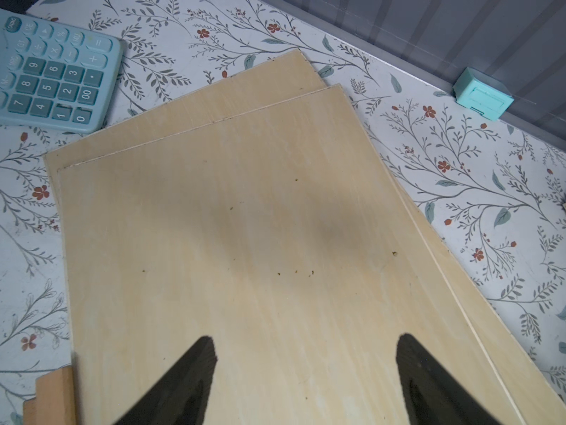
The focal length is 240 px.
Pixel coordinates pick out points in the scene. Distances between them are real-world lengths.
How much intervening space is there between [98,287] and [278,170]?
0.184 metres

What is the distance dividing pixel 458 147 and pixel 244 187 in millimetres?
278

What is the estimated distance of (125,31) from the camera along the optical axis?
0.314 m

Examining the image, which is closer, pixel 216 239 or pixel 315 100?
pixel 216 239

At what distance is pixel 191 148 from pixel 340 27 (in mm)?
280

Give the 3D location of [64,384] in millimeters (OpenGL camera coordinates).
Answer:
(-158, -117, -188)

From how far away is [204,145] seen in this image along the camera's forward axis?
253 mm

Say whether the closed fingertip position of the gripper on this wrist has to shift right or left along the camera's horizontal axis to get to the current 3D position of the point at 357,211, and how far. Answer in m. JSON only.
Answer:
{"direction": "right", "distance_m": 0.061}

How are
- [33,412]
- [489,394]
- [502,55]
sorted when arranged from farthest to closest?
[502,55] → [33,412] → [489,394]

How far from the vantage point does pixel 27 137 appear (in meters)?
0.273

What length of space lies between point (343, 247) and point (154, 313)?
167mm

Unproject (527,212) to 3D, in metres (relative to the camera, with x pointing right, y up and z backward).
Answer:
(0.308, 0.000, -0.272)

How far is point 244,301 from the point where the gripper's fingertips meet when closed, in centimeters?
11.4

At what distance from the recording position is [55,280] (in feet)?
0.772

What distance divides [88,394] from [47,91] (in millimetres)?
273

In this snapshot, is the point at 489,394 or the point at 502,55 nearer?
the point at 489,394

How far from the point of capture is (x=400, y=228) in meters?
0.211

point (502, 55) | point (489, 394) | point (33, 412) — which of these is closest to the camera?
point (489, 394)

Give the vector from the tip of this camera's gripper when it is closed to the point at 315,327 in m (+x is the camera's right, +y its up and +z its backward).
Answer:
(0.018, -0.035, -0.093)

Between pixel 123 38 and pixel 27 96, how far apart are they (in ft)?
0.391

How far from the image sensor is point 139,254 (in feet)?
0.738

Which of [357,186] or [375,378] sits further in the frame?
[357,186]

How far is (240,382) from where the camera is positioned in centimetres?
18.2

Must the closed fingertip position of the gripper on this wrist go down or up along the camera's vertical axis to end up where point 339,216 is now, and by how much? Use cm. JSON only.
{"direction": "up", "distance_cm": 4.7}

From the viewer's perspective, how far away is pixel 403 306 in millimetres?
188

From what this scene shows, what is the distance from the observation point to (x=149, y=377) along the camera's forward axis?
19.3cm

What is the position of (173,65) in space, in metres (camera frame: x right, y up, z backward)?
(-0.132, 0.168, -0.304)
